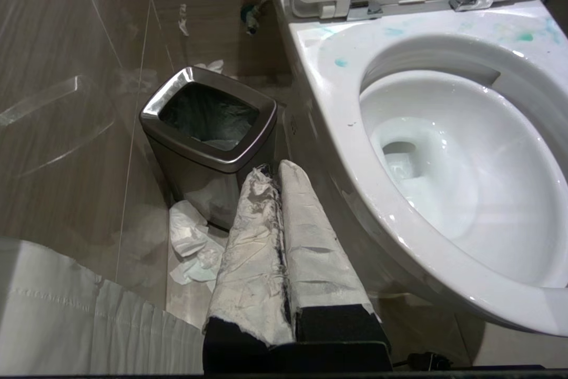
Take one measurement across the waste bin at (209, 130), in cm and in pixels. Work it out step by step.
Physical size ≈ 29.2 cm
Edges: (172, 191), (240, 83)
Apparent size = √((240 - 172)² + (191 - 83)²) = 128 px
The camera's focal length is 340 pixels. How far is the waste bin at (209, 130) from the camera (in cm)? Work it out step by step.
Distance = focal length × physical size / apparent size = 340 × 29.2 / 128 = 77.6 cm
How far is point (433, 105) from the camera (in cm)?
58.9
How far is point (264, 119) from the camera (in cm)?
63.4
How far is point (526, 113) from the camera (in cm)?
52.5
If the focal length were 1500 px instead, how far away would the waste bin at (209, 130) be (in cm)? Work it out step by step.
Distance = focal length × physical size / apparent size = 1500 × 29.2 / 128 = 342.2 cm
